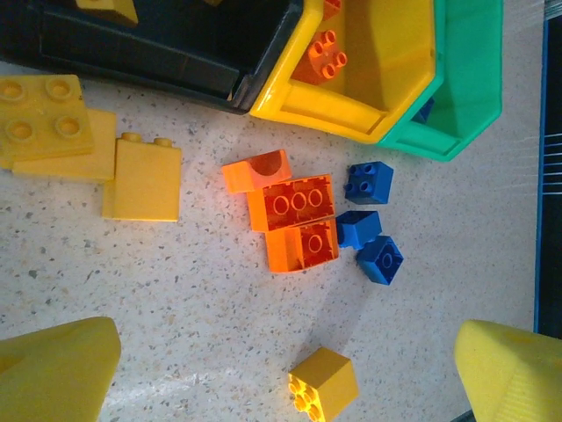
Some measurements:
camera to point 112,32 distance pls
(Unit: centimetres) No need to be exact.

approximately 15 cm

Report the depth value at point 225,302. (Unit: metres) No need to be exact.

approximately 0.23 m

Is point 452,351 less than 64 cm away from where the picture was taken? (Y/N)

Y

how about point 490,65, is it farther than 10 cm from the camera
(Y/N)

Y

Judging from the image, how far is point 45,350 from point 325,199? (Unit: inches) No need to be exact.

approximately 8 in

